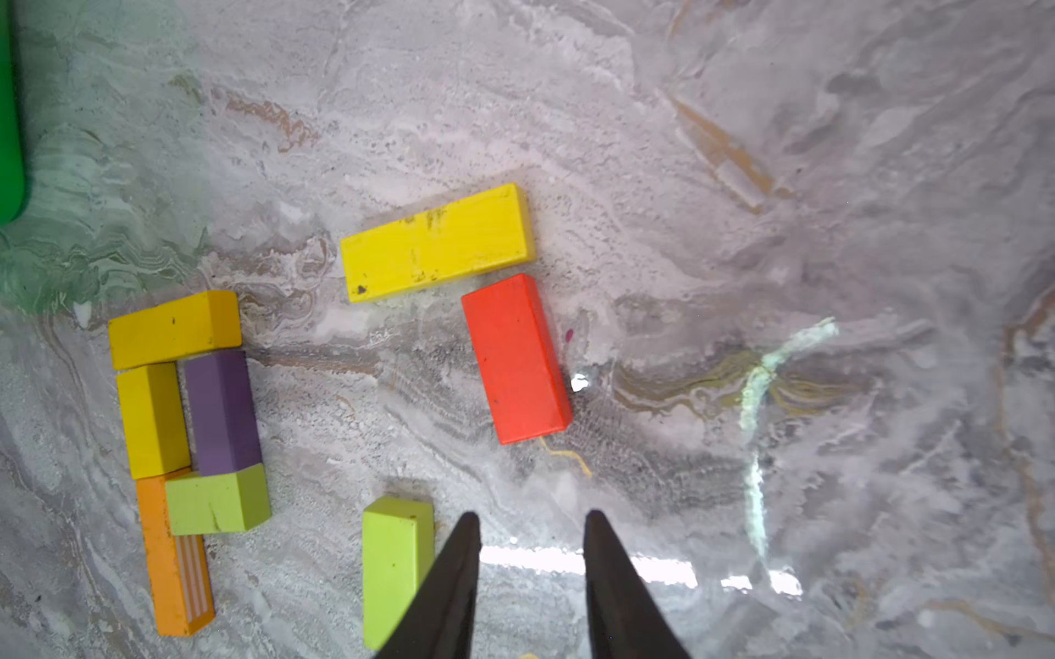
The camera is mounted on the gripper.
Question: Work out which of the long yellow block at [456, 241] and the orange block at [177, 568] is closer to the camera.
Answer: The long yellow block

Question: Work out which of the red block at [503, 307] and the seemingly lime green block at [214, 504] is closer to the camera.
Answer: The red block

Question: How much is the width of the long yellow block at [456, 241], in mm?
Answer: Approximately 29 millimetres

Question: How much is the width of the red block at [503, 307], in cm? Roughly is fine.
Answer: Approximately 3 centimetres

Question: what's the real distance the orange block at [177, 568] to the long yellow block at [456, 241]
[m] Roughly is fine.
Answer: Approximately 0.25 metres

